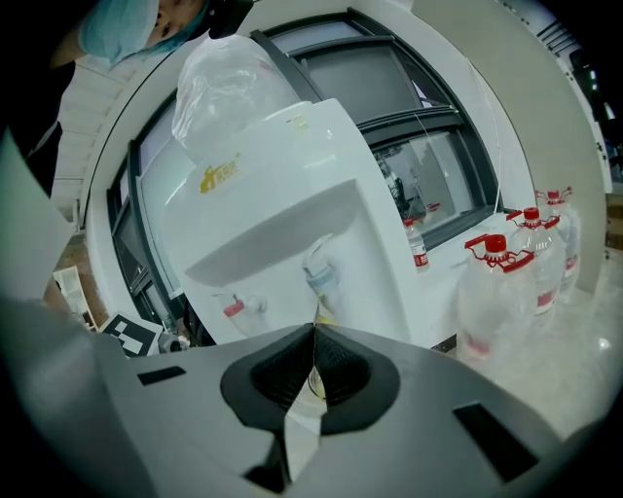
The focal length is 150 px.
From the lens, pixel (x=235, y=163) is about 13 cm away.
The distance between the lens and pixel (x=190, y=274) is 18 cm.
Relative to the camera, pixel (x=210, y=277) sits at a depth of 19 cm.
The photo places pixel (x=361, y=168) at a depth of 12 cm.
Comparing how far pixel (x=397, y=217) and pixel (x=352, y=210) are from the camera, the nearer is pixel (x=397, y=217).
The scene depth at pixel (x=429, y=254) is 65 cm.
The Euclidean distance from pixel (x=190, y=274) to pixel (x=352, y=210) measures 24 cm.
